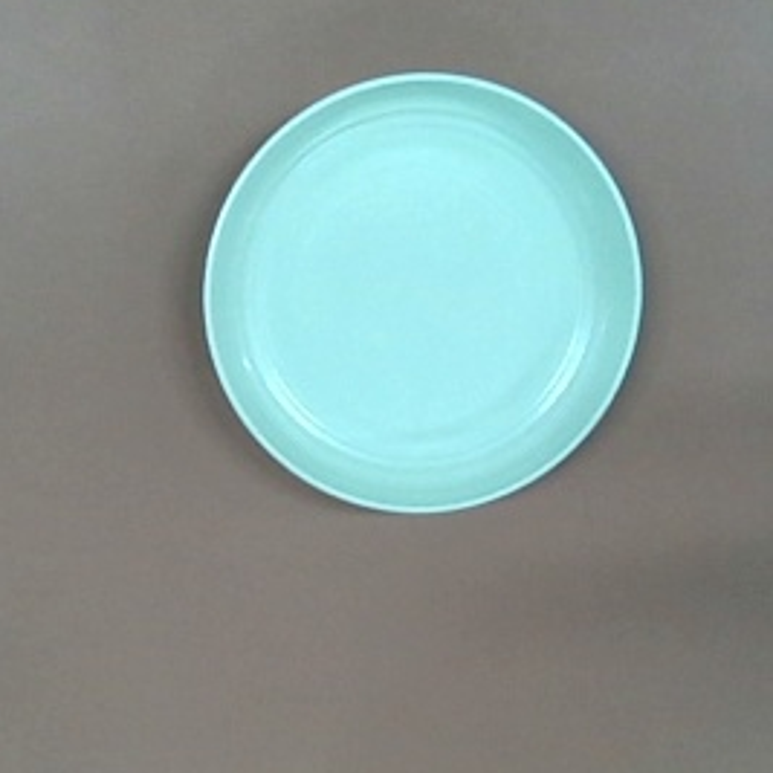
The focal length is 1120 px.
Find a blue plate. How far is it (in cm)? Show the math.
Location: (424, 256)
Edges: (207, 293), (641, 293)
Apparent size = 641 - 207 = 434 px
Physical size ≈ 19.8 cm
Distance = focal length · physical size / apparent size = 1120 · 19.8 / 434 = 51.1 cm
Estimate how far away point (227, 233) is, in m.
0.51
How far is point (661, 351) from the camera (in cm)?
54.0
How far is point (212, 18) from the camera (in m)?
0.50
